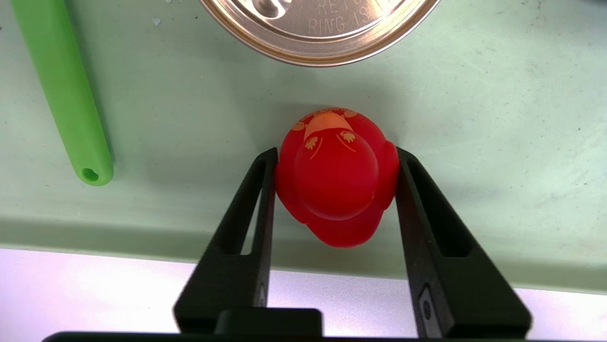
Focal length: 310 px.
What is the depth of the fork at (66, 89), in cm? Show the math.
True size ≈ 1.5 cm
Opposite edges: (45, 97), (89, 81)
Apparent size = √((89 − 45)² + (97 − 81)²) = 47 px
Depth = focal length × true size / apparent size = 310 × 1.5 / 47 = 9.9 cm
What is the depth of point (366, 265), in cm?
14.1
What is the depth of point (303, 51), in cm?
7.3
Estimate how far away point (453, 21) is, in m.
0.10
